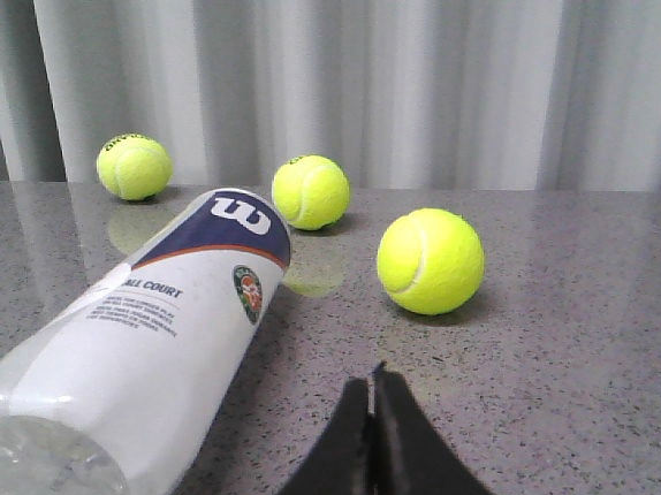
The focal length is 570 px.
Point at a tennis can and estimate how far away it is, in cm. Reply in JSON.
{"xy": [162, 347], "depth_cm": 20.3}
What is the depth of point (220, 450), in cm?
24.7
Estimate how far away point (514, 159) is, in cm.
65.0
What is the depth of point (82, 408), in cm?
17.1
